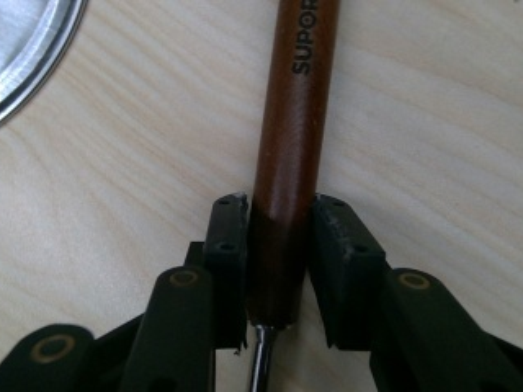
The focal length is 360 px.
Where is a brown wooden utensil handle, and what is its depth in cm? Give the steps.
Position in the image: (298, 123)
Opposite edges: (259, 157), (317, 165)
Span in the image = sqrt((317 - 259)**2 + (165 - 157)**2) = 59 px
Actual span ~ 1.4 cm
Distance from the camera = focal length * actual span / span in the image = 360 * 1.4 / 59 = 8.5 cm
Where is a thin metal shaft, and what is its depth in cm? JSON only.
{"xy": [262, 360], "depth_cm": 8.6}
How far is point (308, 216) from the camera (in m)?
0.086
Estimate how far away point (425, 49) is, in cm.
11.2
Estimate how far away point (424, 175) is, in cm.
11.1
